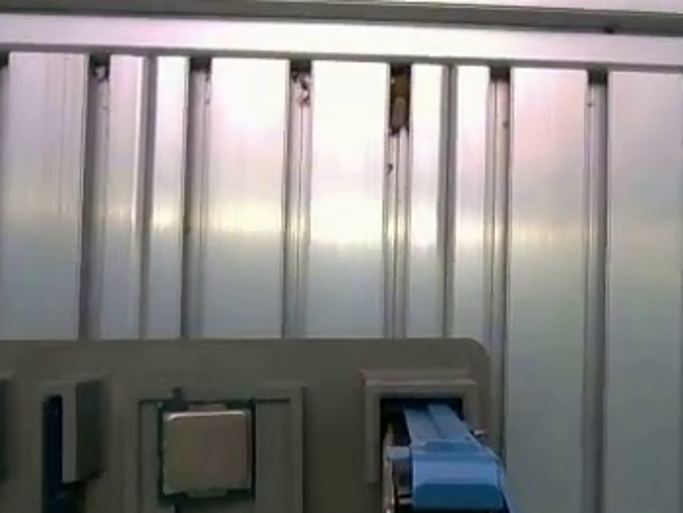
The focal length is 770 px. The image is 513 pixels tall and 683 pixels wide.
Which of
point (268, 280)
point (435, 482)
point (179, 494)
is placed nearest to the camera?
point (435, 482)

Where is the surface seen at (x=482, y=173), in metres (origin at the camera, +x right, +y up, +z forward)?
(0.056, 0.033, 0.307)

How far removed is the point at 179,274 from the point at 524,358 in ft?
0.459

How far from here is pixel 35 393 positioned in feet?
0.982

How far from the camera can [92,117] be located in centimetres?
32.2

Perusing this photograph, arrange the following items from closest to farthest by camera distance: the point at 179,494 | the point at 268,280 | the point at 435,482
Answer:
the point at 435,482, the point at 179,494, the point at 268,280

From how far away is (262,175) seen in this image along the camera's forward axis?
312 mm

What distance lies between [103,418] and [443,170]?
16.2 cm

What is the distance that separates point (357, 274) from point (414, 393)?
6.4 centimetres

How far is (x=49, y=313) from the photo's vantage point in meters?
0.311

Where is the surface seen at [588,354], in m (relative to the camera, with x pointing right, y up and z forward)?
(0.099, -0.039, 0.300)

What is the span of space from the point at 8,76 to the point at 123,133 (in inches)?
2.09

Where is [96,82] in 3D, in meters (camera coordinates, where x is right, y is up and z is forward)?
(-0.099, 0.070, 0.325)

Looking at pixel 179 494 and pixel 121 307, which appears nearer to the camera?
pixel 179 494

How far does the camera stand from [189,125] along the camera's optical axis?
31.9 cm

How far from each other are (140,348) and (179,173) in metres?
0.070

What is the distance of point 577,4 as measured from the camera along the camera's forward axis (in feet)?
1.017

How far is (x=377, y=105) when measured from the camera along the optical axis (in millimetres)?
312

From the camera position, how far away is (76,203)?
1.033 ft

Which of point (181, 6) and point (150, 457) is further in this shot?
point (181, 6)

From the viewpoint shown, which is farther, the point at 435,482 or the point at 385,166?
the point at 385,166

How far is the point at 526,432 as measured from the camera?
0.972 feet

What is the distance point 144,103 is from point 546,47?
0.162 m
